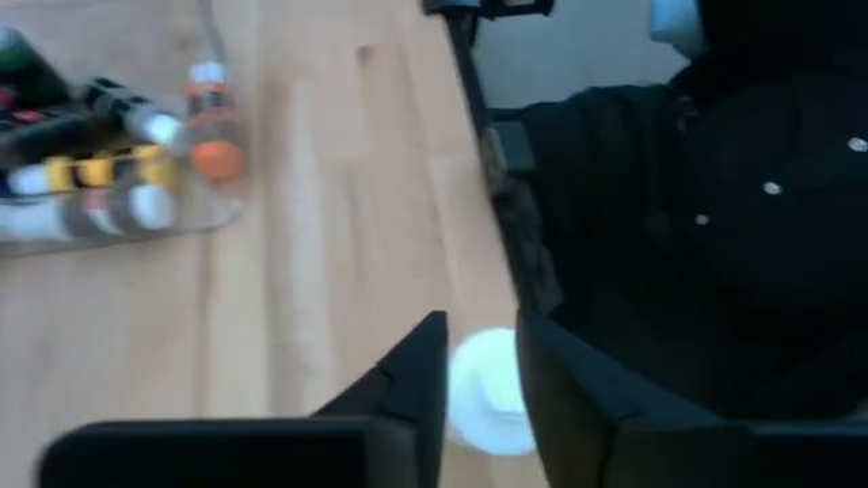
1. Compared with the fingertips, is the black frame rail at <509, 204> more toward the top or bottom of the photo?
The black frame rail at <509, 204> is closer to the top edge than the fingertips.
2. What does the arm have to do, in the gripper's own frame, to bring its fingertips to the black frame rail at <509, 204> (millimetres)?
The fingertips will meet the black frame rail at <509, 204> after a gripper-frame move of 44 millimetres right, 29 millimetres down and 236 millimetres forward.
